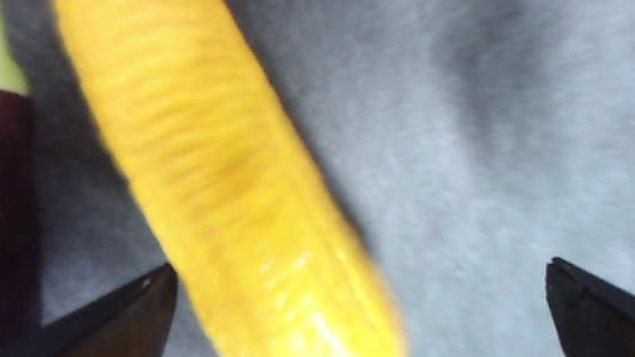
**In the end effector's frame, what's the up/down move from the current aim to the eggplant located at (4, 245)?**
1.1 cm up.

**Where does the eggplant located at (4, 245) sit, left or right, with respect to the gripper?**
Left.

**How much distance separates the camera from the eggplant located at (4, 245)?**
Around 12.5 cm.

